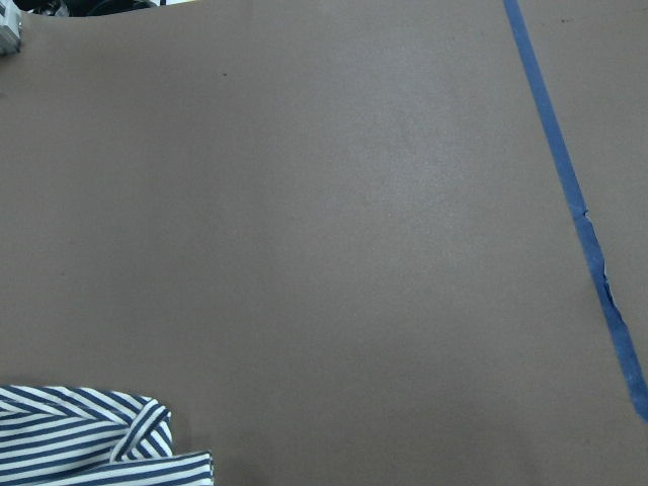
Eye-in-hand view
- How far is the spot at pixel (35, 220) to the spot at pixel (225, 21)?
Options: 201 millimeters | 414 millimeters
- 201 millimeters
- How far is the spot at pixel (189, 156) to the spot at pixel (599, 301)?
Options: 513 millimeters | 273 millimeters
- 273 millimeters
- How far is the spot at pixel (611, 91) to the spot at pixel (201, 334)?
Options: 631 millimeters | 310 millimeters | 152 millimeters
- 310 millimeters
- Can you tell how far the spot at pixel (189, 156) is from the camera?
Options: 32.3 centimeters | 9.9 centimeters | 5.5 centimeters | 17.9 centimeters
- 32.3 centimeters
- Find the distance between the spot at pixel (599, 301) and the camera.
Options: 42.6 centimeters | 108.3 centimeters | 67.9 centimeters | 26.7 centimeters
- 26.7 centimeters
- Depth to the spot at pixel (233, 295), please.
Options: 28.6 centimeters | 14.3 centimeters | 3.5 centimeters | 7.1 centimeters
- 28.6 centimeters
